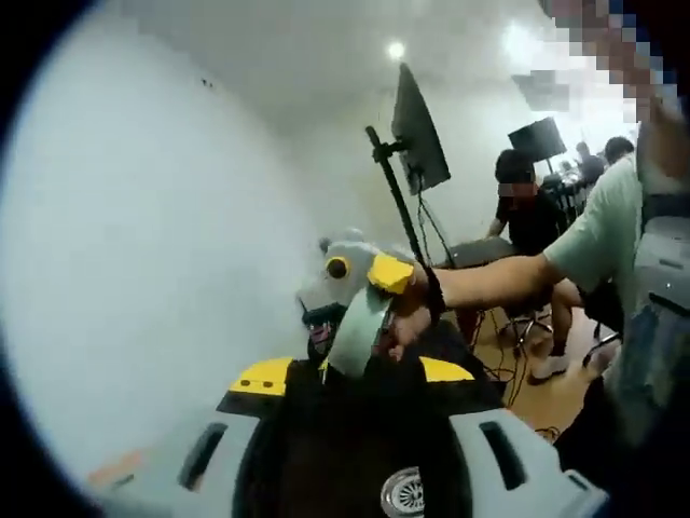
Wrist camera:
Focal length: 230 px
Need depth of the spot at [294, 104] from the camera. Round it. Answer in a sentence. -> Measured from the camera, the spot at [294, 104] is 68 inches away.
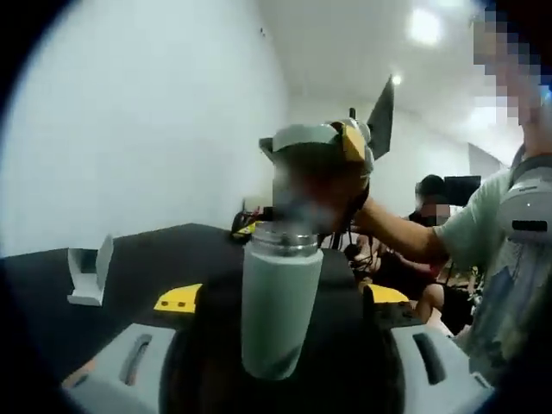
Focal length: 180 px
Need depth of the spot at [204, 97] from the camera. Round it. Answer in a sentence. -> Measured from the camera, the spot at [204, 97] is 28 inches away.
